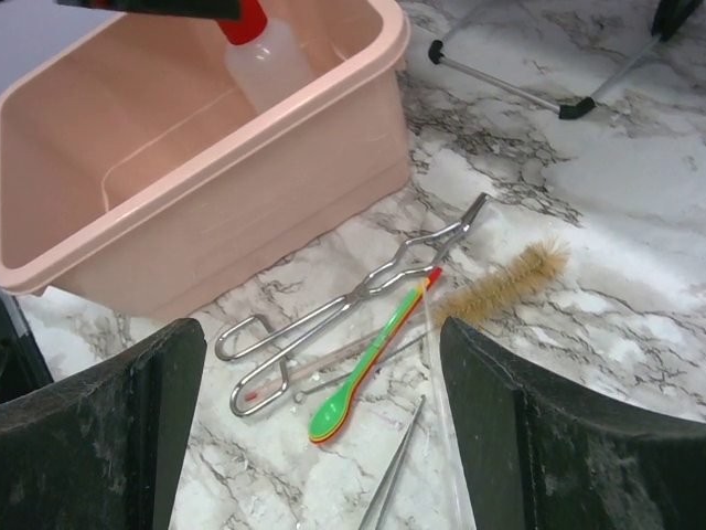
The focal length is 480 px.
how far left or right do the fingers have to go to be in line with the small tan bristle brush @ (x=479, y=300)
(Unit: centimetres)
right 9.7cm
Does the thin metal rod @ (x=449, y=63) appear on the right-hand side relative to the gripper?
yes
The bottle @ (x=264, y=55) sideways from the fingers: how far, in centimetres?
left 4.9cm
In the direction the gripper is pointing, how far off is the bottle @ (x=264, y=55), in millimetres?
approx. 268mm
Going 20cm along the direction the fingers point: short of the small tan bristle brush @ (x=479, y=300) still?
no
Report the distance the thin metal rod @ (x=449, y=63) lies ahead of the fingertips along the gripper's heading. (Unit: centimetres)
approx. 33.2cm
